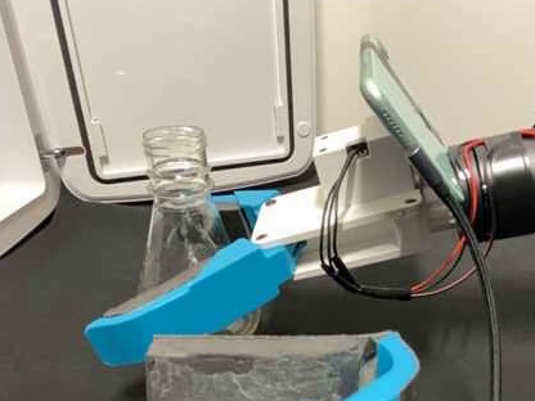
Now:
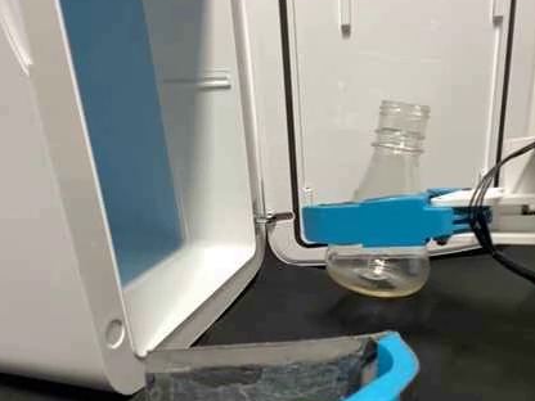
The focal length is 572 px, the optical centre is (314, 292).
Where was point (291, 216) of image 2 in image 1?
[82, 151]
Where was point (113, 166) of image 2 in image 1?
out of view
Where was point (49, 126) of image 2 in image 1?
out of view
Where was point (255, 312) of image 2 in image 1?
[44, 249]
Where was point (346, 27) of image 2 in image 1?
out of view
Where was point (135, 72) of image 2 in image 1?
out of view
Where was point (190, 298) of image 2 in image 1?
out of view
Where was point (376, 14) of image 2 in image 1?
out of view
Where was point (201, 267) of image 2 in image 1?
out of view
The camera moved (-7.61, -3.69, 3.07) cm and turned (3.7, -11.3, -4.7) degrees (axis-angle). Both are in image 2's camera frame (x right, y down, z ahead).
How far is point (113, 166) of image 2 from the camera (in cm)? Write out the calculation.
Match in image 1: out of view, so can't triangulate
Estimated depth: about 48.8 cm
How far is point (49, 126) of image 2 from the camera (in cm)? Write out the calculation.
Match in image 1: out of view, so can't triangulate
Estimated depth: about 31.4 cm
